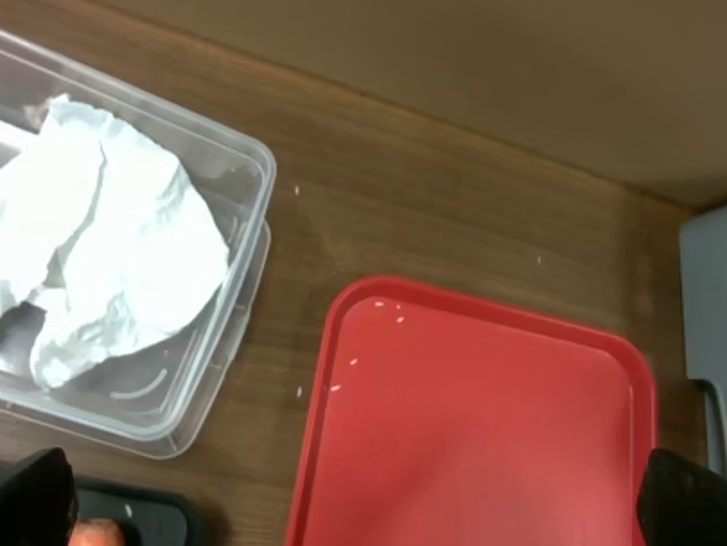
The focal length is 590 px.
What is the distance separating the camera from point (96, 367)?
38.4 centimetres

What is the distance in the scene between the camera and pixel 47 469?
0.09m

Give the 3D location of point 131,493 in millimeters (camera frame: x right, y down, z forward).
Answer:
(-149, 141, 371)

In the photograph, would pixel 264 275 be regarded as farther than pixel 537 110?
No

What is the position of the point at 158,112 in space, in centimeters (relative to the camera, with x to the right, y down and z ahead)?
(-12.3, -9.7, 34.8)

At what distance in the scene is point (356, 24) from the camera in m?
0.44

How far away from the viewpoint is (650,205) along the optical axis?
0.58 metres

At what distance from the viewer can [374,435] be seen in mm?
431

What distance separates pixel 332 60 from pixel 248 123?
0.286 feet

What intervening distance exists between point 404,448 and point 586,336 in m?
0.19

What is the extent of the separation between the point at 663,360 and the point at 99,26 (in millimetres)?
565

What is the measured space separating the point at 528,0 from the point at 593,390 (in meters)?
0.32

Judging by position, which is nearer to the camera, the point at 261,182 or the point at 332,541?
the point at 261,182

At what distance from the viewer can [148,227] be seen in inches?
15.35

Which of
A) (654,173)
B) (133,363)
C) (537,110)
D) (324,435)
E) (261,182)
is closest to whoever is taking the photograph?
(261,182)

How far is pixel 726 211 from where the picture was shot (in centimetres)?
54.1

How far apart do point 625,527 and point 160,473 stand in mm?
367

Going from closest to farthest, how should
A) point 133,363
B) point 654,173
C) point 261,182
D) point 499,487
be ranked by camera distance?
1. point 261,182
2. point 133,363
3. point 499,487
4. point 654,173

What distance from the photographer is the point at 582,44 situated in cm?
41.3

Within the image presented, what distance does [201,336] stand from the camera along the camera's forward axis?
412 mm

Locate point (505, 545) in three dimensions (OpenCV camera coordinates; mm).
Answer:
(107, 205, 438)

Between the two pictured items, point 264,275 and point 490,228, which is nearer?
point 264,275

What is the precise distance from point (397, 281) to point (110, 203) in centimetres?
21.5
